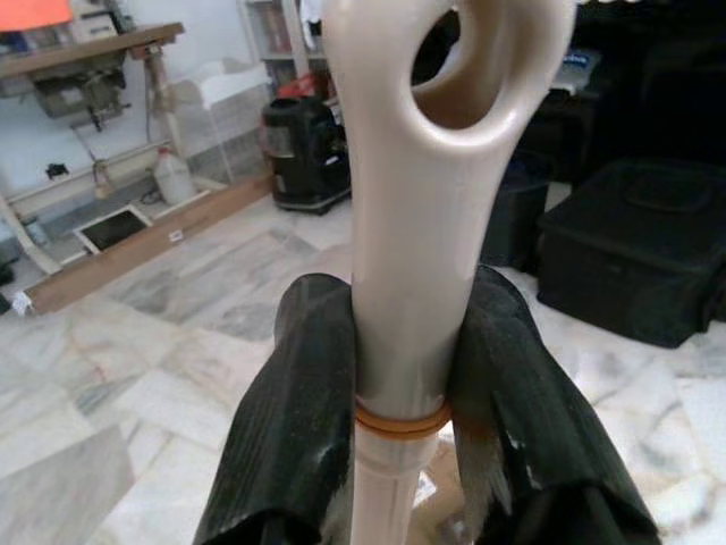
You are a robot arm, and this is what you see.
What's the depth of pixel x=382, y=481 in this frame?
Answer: ~110 mm.
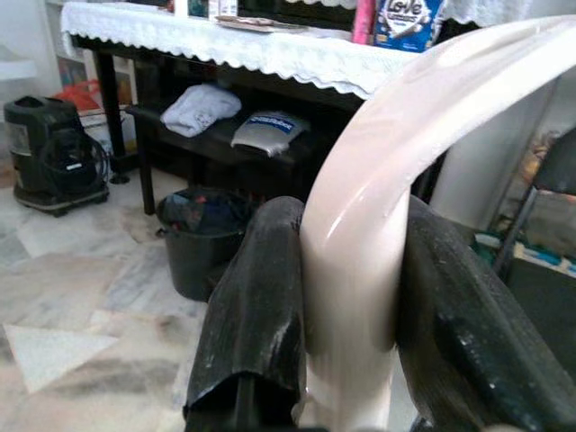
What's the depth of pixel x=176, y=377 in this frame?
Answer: ~908 mm.
